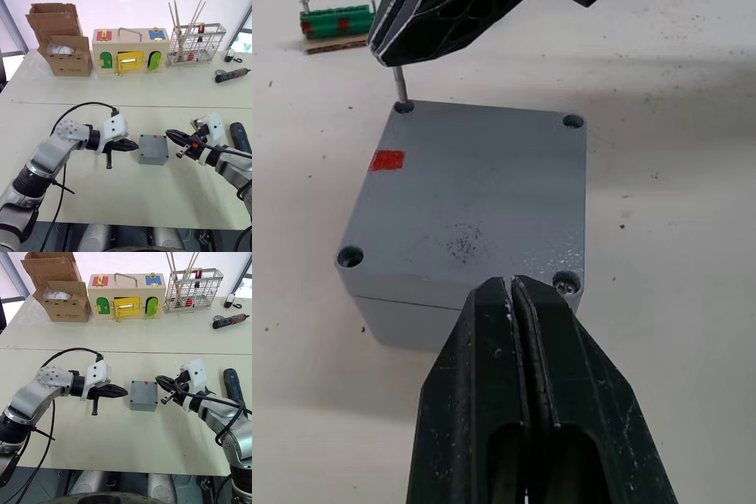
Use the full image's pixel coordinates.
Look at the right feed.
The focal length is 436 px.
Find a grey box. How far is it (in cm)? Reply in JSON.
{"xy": [406, 324], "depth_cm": 14.5}
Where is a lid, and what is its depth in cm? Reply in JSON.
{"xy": [467, 202], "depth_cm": 13.4}
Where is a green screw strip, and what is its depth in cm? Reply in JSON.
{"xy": [341, 20], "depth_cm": 26.9}
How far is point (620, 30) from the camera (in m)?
0.291
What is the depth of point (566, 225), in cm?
12.7
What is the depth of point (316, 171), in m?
0.225
